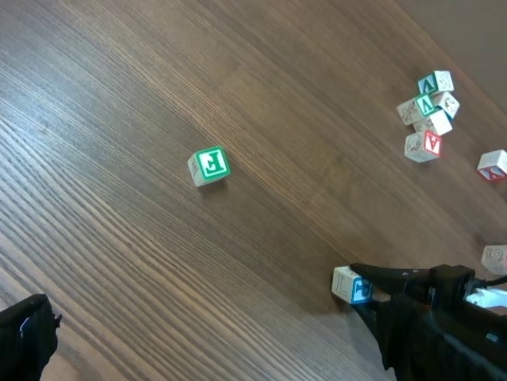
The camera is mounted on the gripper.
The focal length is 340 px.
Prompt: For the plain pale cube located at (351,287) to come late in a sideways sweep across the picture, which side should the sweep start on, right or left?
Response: Left

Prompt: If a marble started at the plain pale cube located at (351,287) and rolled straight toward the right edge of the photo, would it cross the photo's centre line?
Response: No

